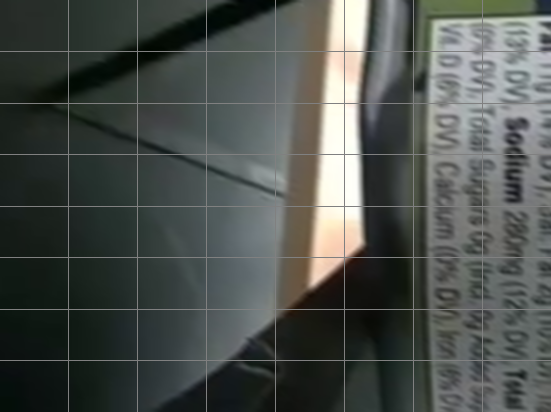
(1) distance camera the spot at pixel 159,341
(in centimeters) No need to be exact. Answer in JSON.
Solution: {"estimate_cm": 35}
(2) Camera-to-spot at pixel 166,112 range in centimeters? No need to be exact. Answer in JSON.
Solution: {"estimate_cm": 37}
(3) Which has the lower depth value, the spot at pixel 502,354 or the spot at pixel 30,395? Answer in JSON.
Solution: {"estimate": "spot at pixel 502,354"}
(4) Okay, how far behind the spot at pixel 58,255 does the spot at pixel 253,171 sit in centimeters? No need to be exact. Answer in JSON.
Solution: {"estimate_cm": 7}
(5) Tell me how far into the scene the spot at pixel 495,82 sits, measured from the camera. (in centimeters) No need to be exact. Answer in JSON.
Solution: {"estimate_cm": 7}
